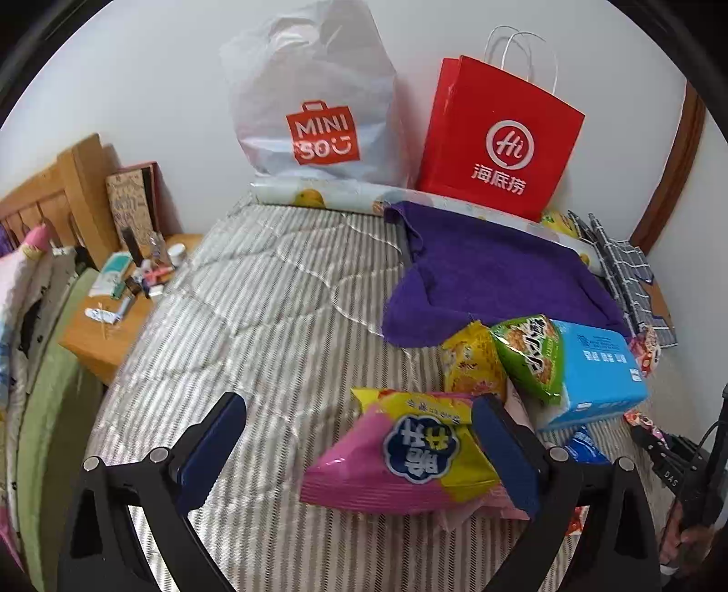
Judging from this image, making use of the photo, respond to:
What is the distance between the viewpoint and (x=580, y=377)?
15.9 cm

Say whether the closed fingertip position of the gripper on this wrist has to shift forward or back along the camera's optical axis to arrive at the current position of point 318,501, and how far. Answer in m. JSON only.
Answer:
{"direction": "back", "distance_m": 0.022}

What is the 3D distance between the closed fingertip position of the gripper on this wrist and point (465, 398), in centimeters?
7.1

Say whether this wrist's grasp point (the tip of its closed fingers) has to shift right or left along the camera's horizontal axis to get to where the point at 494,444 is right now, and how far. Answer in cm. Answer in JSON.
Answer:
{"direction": "right", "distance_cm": 4.8}

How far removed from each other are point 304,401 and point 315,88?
1.123 feet

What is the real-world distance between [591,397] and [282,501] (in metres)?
0.226

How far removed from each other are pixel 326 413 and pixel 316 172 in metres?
0.320

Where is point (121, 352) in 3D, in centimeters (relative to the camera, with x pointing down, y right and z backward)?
(6.4, -42.3, -36.0)

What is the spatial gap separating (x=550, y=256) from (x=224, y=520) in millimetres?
522

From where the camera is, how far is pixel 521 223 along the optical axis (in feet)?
1.221

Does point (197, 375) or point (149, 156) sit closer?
point (197, 375)

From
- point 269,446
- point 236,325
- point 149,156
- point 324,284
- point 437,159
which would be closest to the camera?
point 269,446

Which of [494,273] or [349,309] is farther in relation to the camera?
[494,273]

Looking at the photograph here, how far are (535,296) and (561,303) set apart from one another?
51 mm

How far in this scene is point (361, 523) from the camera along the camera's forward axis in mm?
134

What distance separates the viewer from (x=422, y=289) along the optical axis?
22.9 cm

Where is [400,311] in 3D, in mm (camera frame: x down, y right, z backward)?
(-4, 33, -220)

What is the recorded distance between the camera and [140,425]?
0.481ft

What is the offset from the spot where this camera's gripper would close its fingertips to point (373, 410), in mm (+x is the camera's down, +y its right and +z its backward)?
(13, 8, -6)

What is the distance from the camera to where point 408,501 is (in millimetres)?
111

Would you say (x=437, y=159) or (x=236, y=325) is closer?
(x=236, y=325)

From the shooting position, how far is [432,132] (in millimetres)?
379

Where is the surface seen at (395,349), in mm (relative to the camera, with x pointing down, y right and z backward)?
(27, 30, -231)

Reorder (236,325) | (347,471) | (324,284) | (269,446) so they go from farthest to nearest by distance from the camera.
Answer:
(324,284) → (236,325) → (269,446) → (347,471)

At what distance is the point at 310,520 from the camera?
0.132 meters

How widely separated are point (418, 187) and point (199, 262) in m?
0.384

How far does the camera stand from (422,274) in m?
0.252
